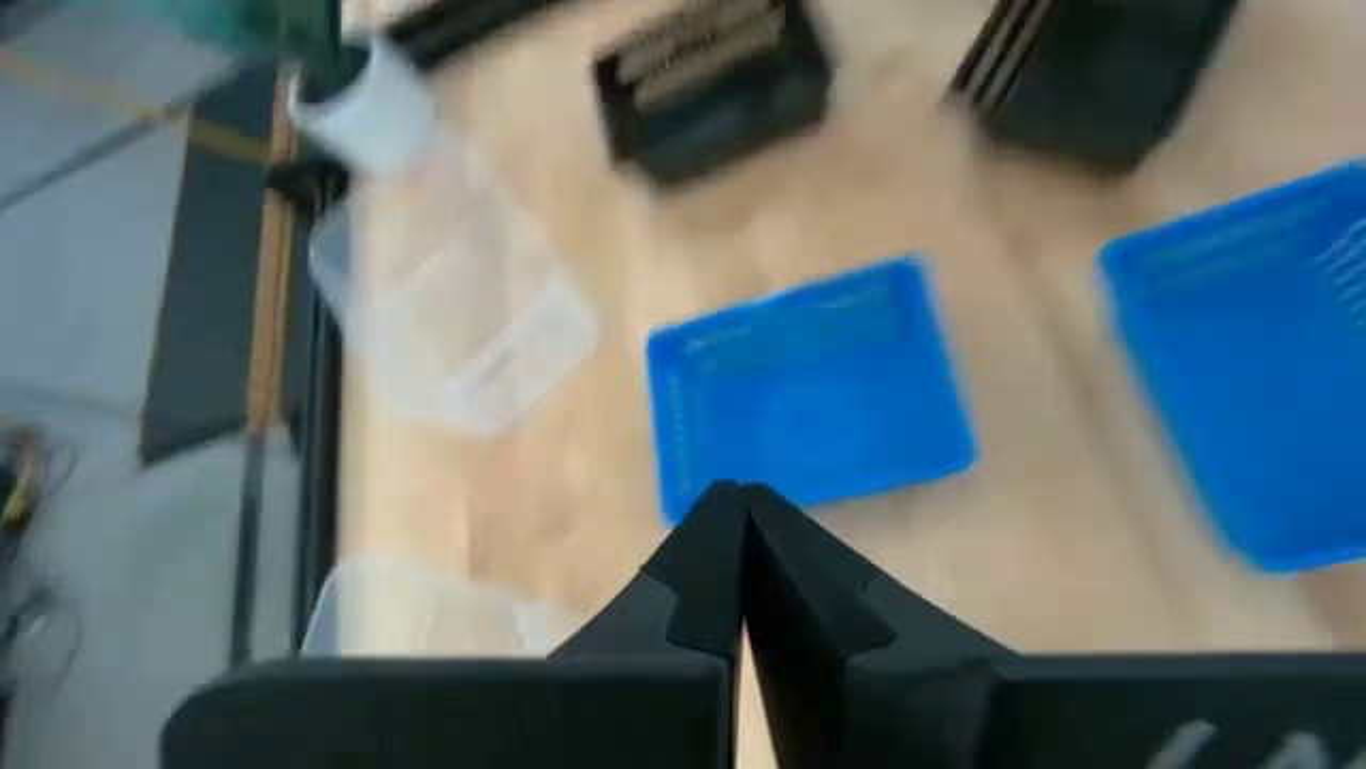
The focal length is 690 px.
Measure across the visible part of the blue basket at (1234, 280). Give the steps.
Physical size ~ 15.0 cm
Edges: (1233, 203), (1233, 547)
Size in pixels = 547 - 203 = 344 px
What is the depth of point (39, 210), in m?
2.78
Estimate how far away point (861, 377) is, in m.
0.39
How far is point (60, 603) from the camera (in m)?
1.94
